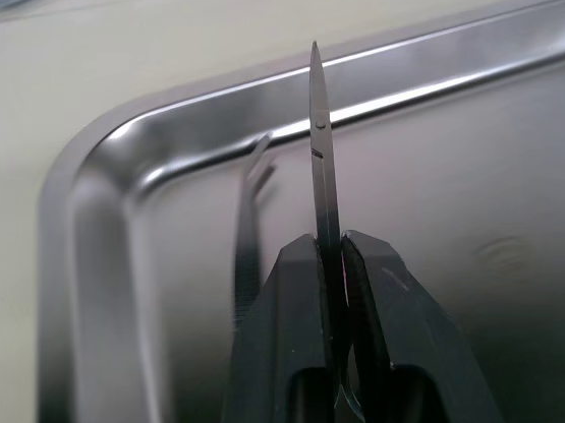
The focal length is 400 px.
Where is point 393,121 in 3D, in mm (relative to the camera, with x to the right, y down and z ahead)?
(51, -41, 182)

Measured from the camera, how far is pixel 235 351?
2.45 inches

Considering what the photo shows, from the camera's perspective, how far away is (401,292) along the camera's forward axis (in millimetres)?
69

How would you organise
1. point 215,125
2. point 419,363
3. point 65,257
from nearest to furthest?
point 419,363 → point 65,257 → point 215,125

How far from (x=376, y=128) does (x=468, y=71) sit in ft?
0.185

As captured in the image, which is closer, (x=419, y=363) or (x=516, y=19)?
(x=419, y=363)

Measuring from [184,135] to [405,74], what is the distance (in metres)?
0.104

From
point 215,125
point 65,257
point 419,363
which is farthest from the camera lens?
point 215,125

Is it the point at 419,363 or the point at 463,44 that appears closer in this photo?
the point at 419,363

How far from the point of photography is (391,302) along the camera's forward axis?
0.067 meters

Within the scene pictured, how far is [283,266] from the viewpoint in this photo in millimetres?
77

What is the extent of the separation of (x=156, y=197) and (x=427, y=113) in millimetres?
126

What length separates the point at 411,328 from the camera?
0.204 ft

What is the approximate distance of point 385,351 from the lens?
0.060 meters

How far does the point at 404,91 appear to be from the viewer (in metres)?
0.185

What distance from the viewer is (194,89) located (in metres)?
0.168

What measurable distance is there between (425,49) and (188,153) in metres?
0.117

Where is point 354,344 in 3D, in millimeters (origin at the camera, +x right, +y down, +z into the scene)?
(14, 25, 75)

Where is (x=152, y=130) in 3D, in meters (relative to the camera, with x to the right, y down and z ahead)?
(-0.053, -0.033, 0.163)

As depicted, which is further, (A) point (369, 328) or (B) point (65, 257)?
(B) point (65, 257)

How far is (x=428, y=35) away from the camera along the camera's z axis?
180mm

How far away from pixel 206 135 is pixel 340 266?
0.100 metres
